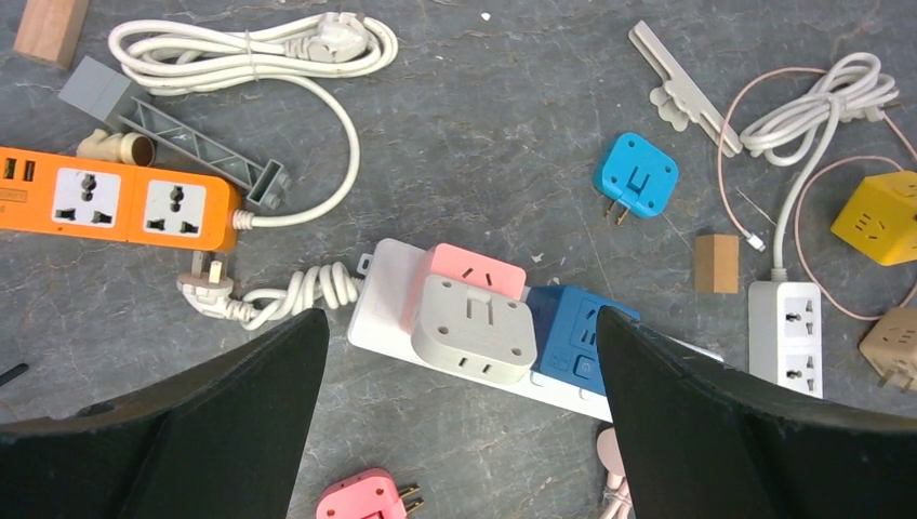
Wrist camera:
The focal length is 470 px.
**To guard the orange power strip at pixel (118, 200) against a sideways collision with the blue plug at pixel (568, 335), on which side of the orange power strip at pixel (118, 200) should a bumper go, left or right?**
right

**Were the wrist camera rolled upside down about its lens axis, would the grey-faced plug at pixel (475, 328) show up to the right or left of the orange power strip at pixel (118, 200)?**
left

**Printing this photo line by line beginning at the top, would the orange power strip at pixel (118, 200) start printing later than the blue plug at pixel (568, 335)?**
no

